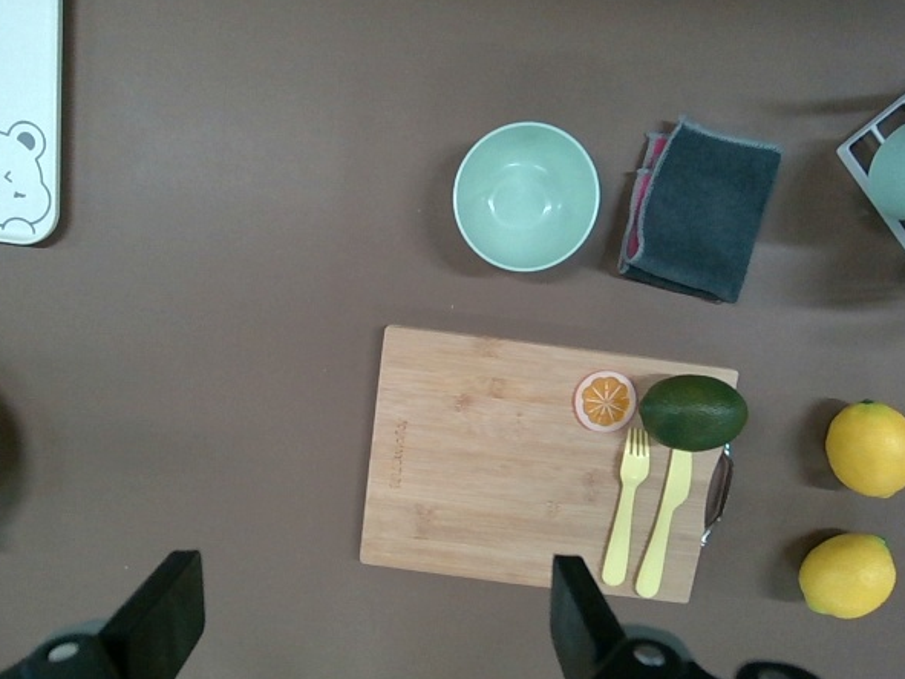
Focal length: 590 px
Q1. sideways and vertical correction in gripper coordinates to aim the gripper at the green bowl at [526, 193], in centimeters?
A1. 10.7 centimeters to the right and 15.8 centimeters up

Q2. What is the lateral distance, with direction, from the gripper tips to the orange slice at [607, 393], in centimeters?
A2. 18.5 centimeters to the right

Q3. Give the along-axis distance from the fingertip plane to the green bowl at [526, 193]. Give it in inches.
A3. 14.9 inches

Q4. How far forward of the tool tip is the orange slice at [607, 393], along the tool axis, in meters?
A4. 0.379 meters

